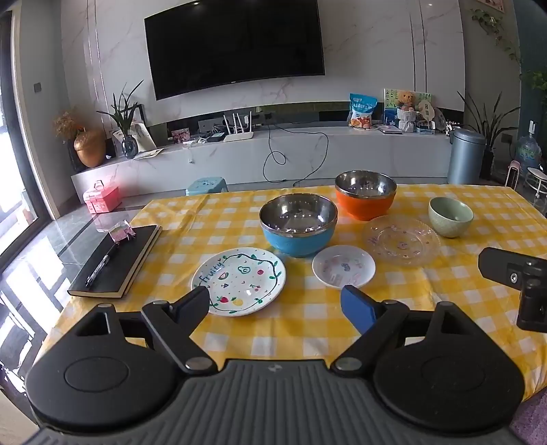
Locate a grey bin and estimate the distance from the camera (inches). Don't guess: give unknown if it isn't shown.
Answer:
(467, 156), 51 inches
Can you tell how far the small white saucer at (344, 266) is from the camera? No need to be exact. Don't guess: give unknown if it isn't shown.
Answer:
16 inches
Judging from the image, how far is the spot at pixel (319, 353) from the orange steel-lined bowl at (365, 199)? No need to be exact. Don't guess: give unknown if it isn't shown.
Answer:
11 inches
Give a pixel on the yellow checked tablecloth, and its distance along the optical axis in inches. Don't guess: give unknown if it isn't shown.
Answer:
(308, 325), 13 inches
i need the depth for the spot at pixel (307, 164)
No need to be exact.
Answer:
65 inches
